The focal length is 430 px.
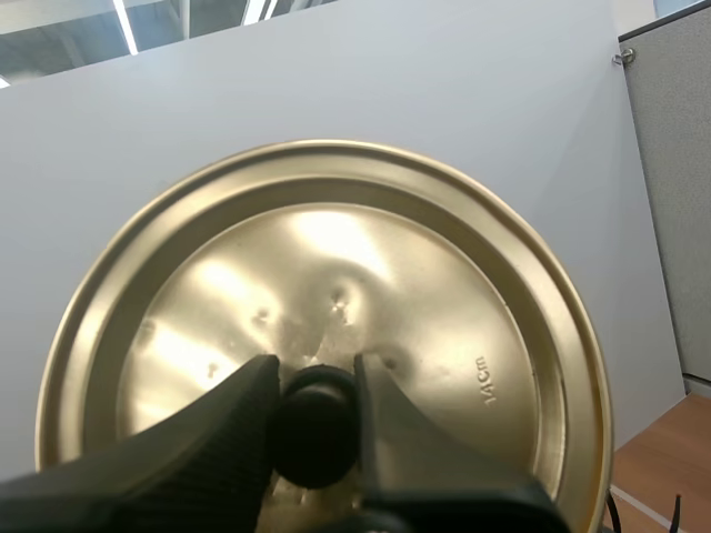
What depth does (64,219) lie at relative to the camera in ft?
1.333

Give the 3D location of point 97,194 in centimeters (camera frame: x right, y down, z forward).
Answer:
(-25.7, -6.8, 41.4)

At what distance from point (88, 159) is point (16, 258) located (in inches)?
4.41

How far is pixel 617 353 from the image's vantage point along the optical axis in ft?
2.361

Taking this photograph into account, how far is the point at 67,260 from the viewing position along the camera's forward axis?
411mm

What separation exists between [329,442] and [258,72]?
17.37 inches

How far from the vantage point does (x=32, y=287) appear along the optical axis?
1.320 ft

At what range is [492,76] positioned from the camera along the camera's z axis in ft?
1.876

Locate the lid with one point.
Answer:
(332, 300)

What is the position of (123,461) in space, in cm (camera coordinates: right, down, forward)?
(-3.7, 3.0, 6.6)

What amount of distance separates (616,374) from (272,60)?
712mm

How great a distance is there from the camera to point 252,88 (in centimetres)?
45.8

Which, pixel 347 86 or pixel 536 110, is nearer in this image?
pixel 347 86

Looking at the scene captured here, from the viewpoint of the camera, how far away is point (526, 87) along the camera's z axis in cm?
59.4

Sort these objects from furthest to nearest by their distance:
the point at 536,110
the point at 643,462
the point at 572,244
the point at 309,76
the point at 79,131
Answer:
the point at 643,462, the point at 572,244, the point at 536,110, the point at 309,76, the point at 79,131

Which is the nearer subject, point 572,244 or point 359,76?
point 359,76

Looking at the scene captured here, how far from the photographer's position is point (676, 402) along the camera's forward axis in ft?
2.614

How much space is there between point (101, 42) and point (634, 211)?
77.7cm
